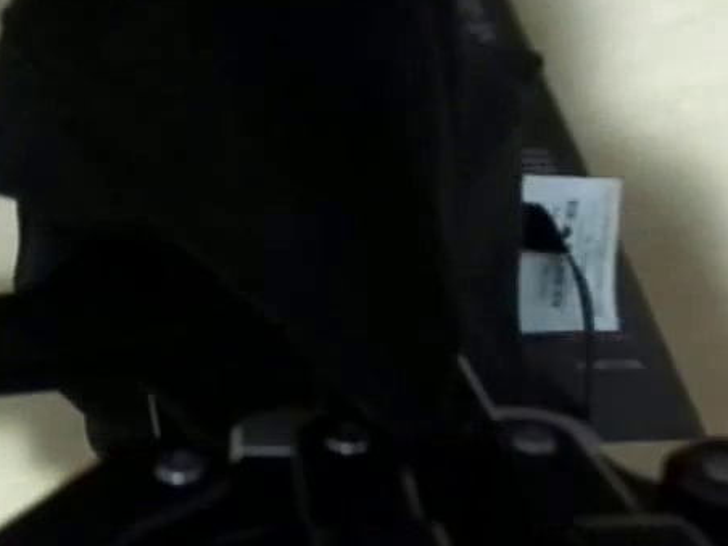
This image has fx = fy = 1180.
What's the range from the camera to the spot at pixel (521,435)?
The depth is 13.5 cm.
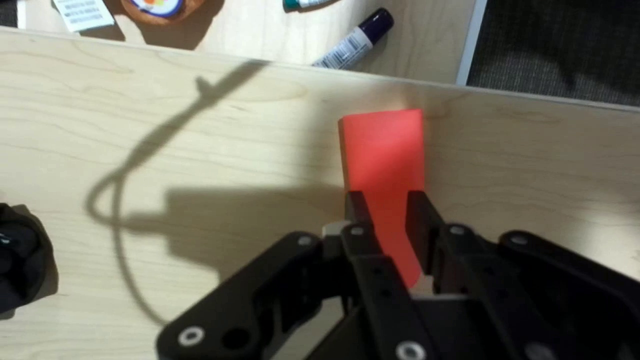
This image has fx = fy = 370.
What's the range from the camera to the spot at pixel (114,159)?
The depth is 22.4 cm.
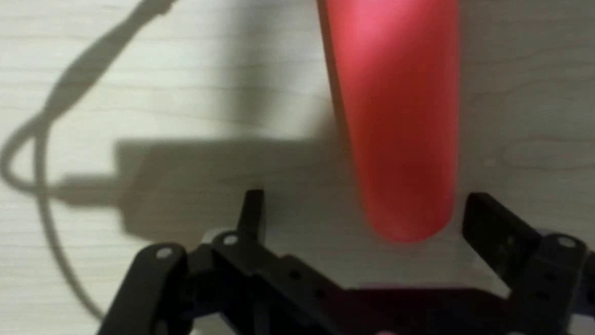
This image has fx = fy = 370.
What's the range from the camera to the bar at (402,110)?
The depth is 12.4 cm.
